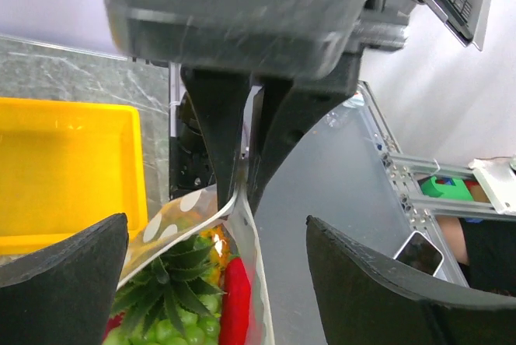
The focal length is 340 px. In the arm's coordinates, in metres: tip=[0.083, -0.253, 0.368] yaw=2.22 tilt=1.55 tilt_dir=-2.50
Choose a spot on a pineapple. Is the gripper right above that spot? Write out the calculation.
Pineapple: at (165, 290)
Spot straight below the gripper: (176, 304)
Offset right in the image ≈ -0.010 m
Offset up in the image ≈ 0.007 m
Image right, in the arm's axes = (cos(yaw), sin(yaw)) = (cos(2.22), sin(2.22)) = (-0.605, 0.797)
Image up, in the arm's axes = (-sin(yaw), cos(yaw)) = (-0.797, -0.605)
Move = offset right × image right + offset up × image up = -0.010 × (-0.605, 0.797) + 0.007 × (-0.797, -0.605) = (0.000, -0.012) m
Target = tip + move = (0.083, -0.253) + (0.000, -0.012) = (0.083, -0.265) m
Distance to move = √(0.000² + (-0.012)²) = 0.012 m
Lined up (within 0.02 m)? 0.012 < 0.02, so yes
